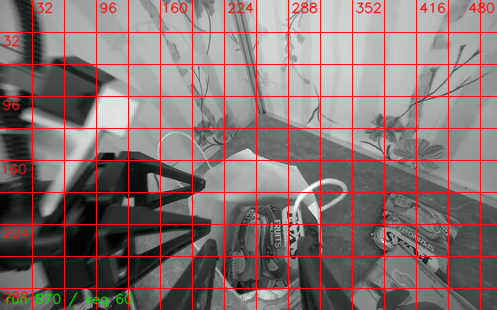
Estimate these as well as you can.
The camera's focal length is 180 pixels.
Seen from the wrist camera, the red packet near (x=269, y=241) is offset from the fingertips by 2.7 centimeters right.
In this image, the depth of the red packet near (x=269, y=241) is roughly 30.3 centimeters.
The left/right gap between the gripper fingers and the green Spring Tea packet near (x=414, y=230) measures 33.4 centimeters right.
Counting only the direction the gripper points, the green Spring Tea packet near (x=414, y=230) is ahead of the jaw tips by 18.9 centimeters.
